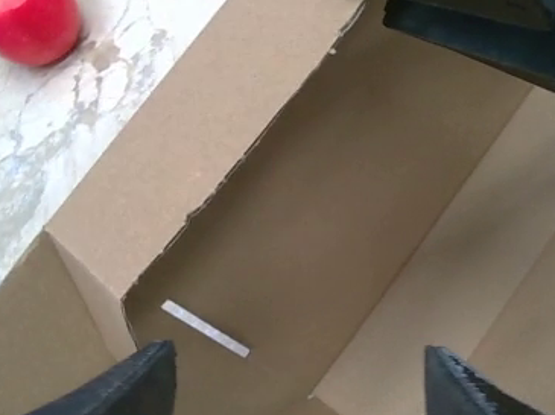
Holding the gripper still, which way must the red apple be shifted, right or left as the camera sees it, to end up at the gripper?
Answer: right
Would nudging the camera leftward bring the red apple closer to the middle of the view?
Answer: yes
